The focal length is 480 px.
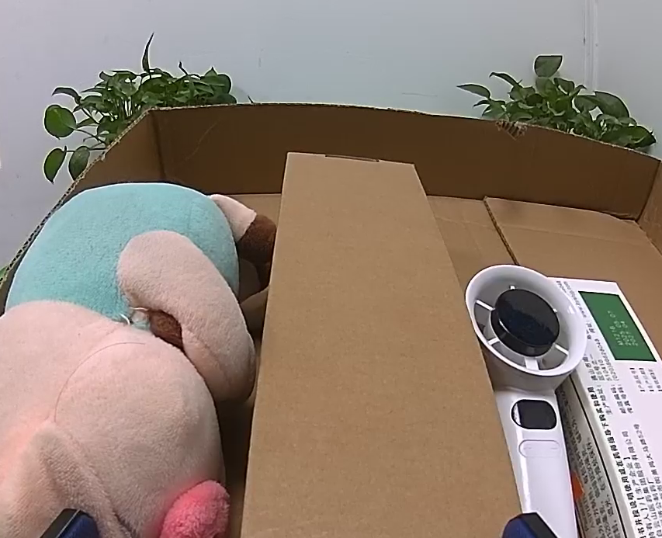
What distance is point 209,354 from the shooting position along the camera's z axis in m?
0.14

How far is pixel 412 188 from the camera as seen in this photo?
26.9 cm

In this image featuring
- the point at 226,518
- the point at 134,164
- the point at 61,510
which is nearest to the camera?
the point at 61,510

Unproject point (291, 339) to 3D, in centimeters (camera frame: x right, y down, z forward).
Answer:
(-1.4, 2.4, 16.2)

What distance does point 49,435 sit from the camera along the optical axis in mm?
98

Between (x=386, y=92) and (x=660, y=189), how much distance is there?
887 millimetres

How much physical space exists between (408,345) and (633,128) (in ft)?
3.46

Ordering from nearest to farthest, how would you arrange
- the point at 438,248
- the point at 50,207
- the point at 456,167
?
the point at 438,248, the point at 456,167, the point at 50,207

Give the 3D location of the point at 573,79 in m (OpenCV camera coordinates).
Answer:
(0.669, -0.565, 1.149)

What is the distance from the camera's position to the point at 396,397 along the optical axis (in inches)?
5.70

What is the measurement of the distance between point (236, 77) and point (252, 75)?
0.04 metres

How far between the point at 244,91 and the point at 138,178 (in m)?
0.92

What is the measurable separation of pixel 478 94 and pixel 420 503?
1.17 metres

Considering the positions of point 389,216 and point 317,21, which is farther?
point 317,21

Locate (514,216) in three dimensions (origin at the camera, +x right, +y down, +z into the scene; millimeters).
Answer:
(153, -49, 381)

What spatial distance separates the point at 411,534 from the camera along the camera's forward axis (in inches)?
4.21

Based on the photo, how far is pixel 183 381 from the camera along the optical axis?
4.97 inches

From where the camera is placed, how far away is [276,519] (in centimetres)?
10.7

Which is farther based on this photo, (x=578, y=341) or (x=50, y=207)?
(x=50, y=207)

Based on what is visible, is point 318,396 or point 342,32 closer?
point 318,396

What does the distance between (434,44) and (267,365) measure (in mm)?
1190

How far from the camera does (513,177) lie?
391 millimetres

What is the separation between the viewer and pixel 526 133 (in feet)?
1.21
